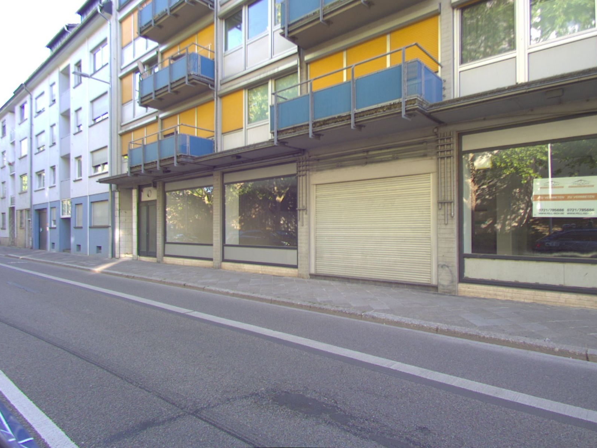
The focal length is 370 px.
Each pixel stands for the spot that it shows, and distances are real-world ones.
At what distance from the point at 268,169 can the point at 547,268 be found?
7.66 m

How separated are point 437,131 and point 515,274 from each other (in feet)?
10.6

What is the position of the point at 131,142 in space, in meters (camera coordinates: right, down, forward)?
(-8.03, -3.78, 17.68)

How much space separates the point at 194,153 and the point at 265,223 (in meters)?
8.25

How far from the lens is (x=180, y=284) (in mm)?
10425

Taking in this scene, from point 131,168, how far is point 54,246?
48.5 feet

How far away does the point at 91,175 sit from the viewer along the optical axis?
2082 cm

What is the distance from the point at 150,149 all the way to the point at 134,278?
180 inches

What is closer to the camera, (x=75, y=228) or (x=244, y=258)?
(x=244, y=258)

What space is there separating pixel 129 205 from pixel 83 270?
4314 mm

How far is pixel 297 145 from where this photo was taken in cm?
983

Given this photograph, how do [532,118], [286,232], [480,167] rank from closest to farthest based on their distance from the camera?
[532,118]
[480,167]
[286,232]

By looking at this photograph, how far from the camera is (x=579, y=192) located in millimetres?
6644

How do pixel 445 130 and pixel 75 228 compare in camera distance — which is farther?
pixel 75 228

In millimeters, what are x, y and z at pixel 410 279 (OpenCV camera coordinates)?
(2581, 1245, 8599)

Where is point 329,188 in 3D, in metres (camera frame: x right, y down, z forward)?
(0.84, -0.93, 10.11)

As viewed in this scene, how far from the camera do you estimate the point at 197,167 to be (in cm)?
1309

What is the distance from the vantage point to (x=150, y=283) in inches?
450

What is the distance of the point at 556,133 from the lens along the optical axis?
22.4 ft

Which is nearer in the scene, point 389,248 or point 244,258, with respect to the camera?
point 389,248

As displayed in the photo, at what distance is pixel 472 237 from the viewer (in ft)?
27.2

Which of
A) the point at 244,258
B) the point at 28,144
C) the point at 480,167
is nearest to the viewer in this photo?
the point at 480,167

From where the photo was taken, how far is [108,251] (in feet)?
62.3
